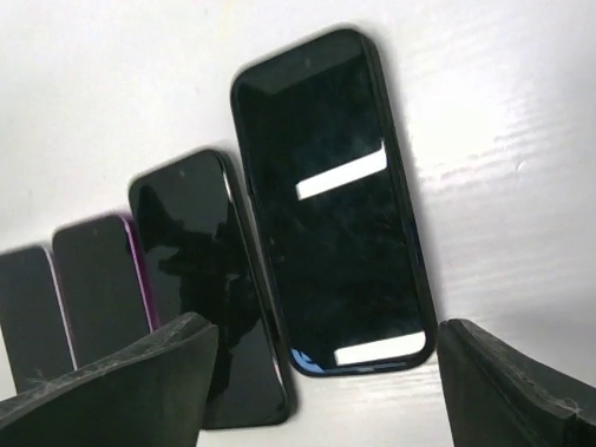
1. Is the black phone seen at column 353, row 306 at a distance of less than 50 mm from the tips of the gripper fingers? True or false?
false
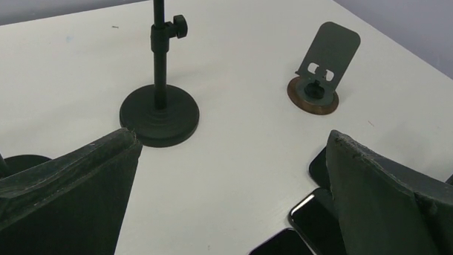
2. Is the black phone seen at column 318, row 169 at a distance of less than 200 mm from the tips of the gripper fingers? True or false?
false
